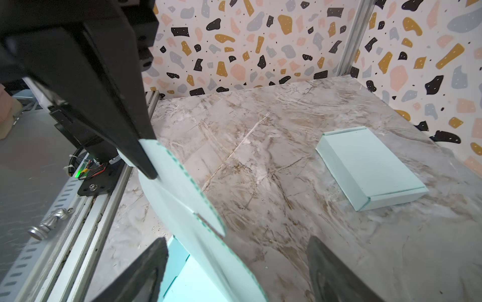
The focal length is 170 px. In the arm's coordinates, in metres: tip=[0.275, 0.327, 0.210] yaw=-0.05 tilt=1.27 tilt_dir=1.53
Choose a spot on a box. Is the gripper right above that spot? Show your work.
Box: pixel (377, 181)
Going straight down, the gripper lands at: (241, 299)
Error right in the picture ≈ 0.236 m
Error up in the picture ≈ 0.135 m
Picture right, in the arm's axes = (cos(yaw), sin(yaw)) = (cos(-0.05), sin(-0.05)) = (0.999, -0.050)
Picture up, in the arm's axes = (-sin(yaw), cos(yaw)) = (0.050, 0.999)
Move = error right * picture right + error up * picture up = 0.236 * (0.999, -0.050) + 0.135 * (0.050, 0.999) = (0.243, 0.123) m
Goal = tip + move = (0.275, 0.327) + (0.243, 0.123) = (0.518, 0.450) m
Length of the move = sqrt(0.243^2 + 0.123^2) = 0.272 m
Lined up (within 0.02 m)? 0.272 >= 0.02, so no
